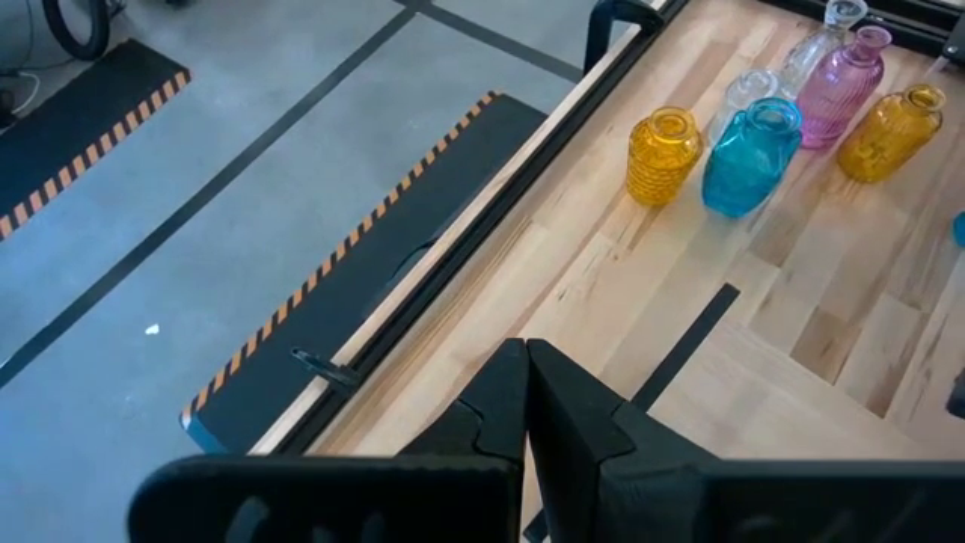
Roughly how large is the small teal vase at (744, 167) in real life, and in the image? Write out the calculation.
Physical span ≈ 12.5 cm
Edges: (720, 213), (782, 99)
Span in the image = sqrt((782 - 720)^2 + (213 - 99)^2) = 130 px
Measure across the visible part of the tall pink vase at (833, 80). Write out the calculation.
Physical span ≈ 6.1 cm
Edges: (816, 68), (864, 102)
Span in the image = sqrt((864 - 816)^2 + (102 - 68)^2) = 59 px
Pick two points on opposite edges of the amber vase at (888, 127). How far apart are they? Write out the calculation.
Physical span ≈ 6.0 cm
Edges: (871, 110), (914, 153)
Span in the image = sqrt((914 - 871)^2 + (153 - 110)^2) = 61 px
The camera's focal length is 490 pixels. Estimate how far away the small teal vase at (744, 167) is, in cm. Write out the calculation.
Distance = focal length * physical span / span in the image = 490 * 12.5 / 130 = 47.1 cm
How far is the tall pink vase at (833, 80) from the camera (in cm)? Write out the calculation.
Distance = focal length * physical span / span in the image = 490 * 6.1 / 59 = 50.7 cm
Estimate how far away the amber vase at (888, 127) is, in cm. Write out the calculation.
Distance = focal length * physical span / span in the image = 490 * 6.0 / 61 = 48.2 cm
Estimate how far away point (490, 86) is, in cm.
185.6
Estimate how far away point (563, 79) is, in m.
1.839
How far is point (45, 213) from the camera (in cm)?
180.0
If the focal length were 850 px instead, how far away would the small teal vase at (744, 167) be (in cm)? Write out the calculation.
Distance = focal length * physical span / span in the image = 850 * 12.5 / 130 = 81.7 cm
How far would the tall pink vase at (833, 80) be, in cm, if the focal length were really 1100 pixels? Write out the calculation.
Distance = focal length * physical span / span in the image = 1100 * 6.1 / 59 = 113.7 cm
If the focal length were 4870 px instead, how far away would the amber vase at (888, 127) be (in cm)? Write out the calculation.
Distance = focal length * physical span / span in the image = 4870 * 6.0 / 61 = 479.0 cm
